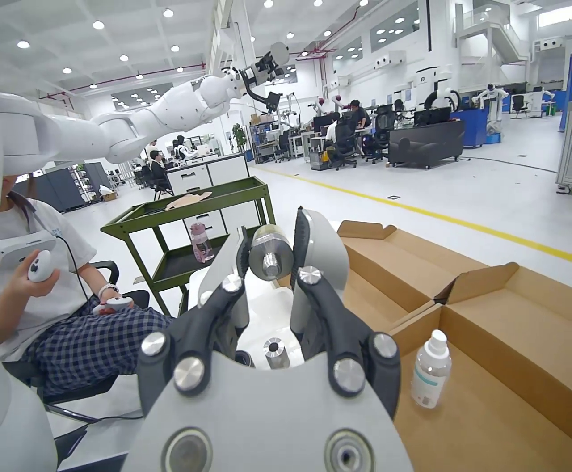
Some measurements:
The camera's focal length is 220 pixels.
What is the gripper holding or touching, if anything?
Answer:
It seems to be holding a shiny metallic cylindrical object between its fingers.
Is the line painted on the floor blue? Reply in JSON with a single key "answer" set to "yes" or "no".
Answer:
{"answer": "no"}
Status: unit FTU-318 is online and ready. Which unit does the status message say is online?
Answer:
The status message says unit FTU-318 is online.
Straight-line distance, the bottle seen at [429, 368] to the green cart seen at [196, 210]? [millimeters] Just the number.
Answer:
907
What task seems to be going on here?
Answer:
A seated person with handheld controllers seems to be operating a robot to handle items around open cardboard boxes.
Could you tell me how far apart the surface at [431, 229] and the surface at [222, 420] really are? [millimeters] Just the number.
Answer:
2095
